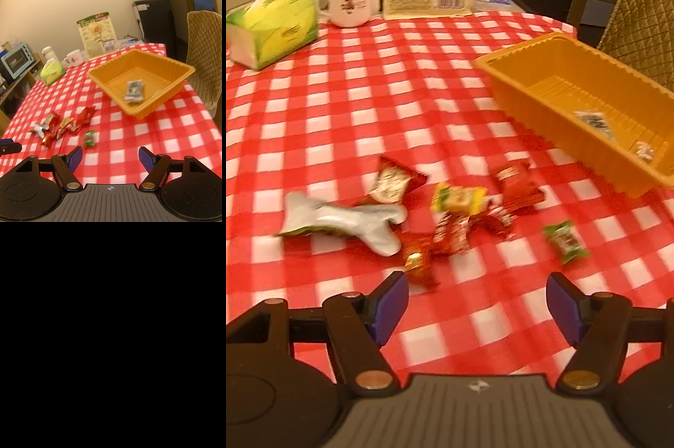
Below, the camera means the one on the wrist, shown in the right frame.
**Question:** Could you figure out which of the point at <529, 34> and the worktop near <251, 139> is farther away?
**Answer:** The point at <529, 34>

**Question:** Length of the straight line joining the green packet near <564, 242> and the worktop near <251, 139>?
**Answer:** 36 cm

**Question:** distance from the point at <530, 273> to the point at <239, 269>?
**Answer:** 25 cm

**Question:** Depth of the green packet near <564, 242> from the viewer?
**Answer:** 30 cm

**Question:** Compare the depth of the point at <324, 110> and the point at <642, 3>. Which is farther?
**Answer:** The point at <642, 3>

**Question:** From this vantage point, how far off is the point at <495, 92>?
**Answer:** 42 cm

